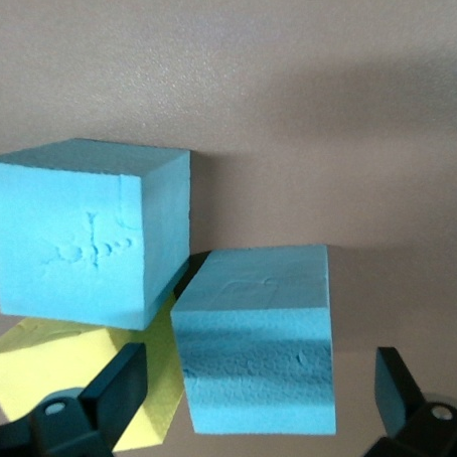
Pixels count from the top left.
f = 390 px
**by how far is the blue block @ [250, 318] above or below the gripper axis in the wrist cam image
[centimetres]**
2.8 centimetres up

**tool tip to the yellow block @ [44, 356], in tool frame
[centimetres]**
8.7 centimetres to the left, 0.8 centimetres up and 0.8 centimetres back

**How far should the hand move laterally to line up with the blue block @ [250, 318]? [centimetres]**
0.3 centimetres to the left

